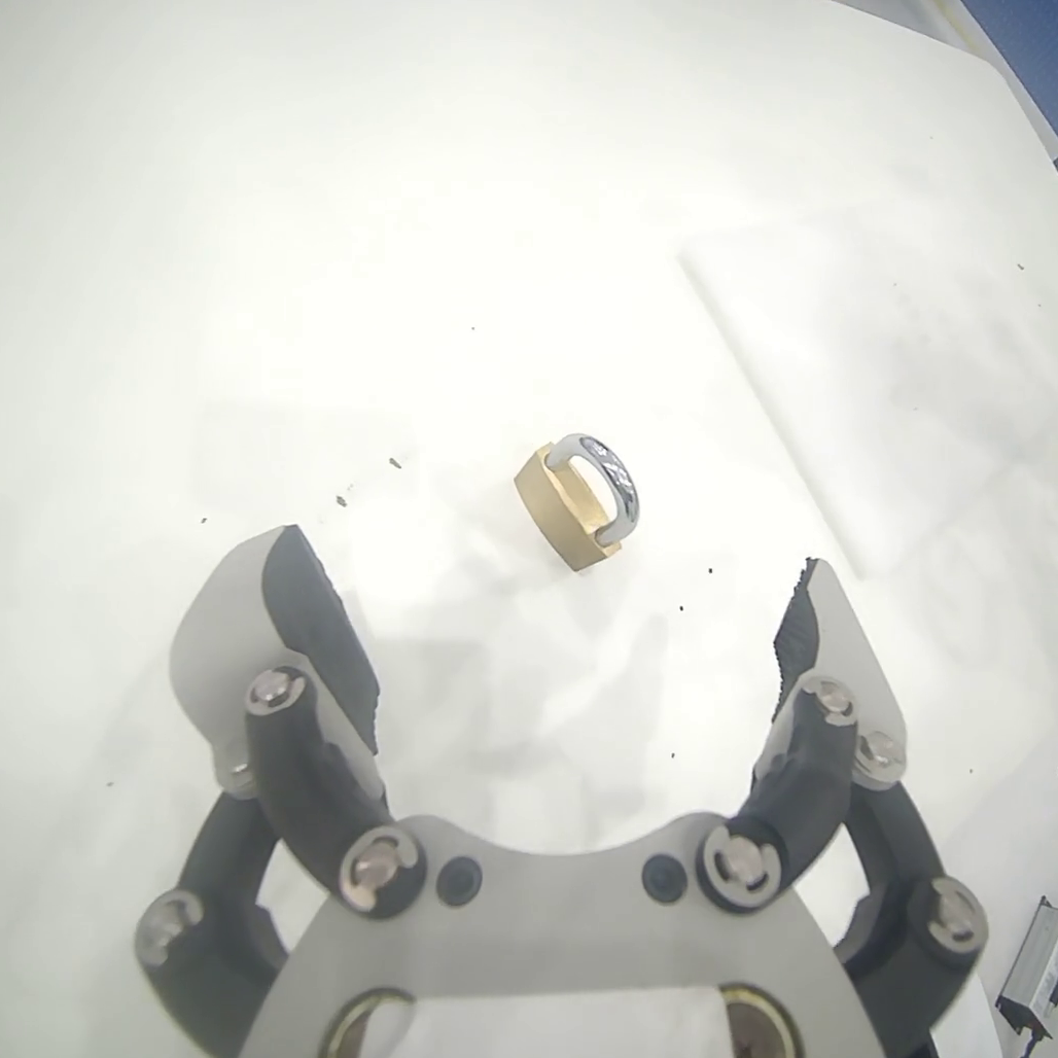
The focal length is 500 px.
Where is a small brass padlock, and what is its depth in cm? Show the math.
Pixel: (579, 502)
Edges: (547, 445), (618, 551)
Span in pixels = √((618 - 547)² + (551 - 445)²) = 128 px
Physical span ≈ 4.2 cm
Depth = focal length × physical span / span in pixels = 500 × 4.2 / 128 = 16.4 cm
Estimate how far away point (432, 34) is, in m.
0.23
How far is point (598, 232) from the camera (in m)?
0.23
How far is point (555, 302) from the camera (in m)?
0.22
